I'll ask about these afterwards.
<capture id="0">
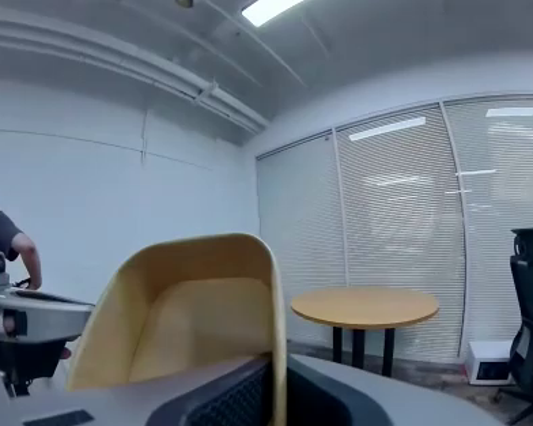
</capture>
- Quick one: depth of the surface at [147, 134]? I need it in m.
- Around 2.03 m
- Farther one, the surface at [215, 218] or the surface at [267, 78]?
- The surface at [267, 78]
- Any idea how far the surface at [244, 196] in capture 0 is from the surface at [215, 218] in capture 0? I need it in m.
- Around 0.57 m
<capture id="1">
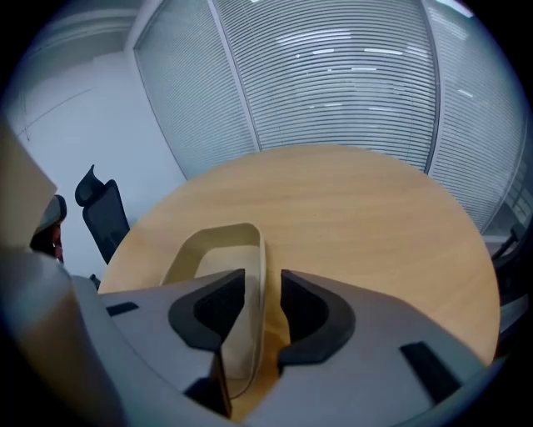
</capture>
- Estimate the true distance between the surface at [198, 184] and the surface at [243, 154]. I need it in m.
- Around 0.50 m
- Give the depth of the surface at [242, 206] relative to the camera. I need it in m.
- Around 0.27 m
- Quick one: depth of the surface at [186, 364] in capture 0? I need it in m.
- Around 0.13 m
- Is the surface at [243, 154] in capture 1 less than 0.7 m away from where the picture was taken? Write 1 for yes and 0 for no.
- 0
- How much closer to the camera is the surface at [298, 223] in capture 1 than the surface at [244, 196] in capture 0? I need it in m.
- 2.61 m
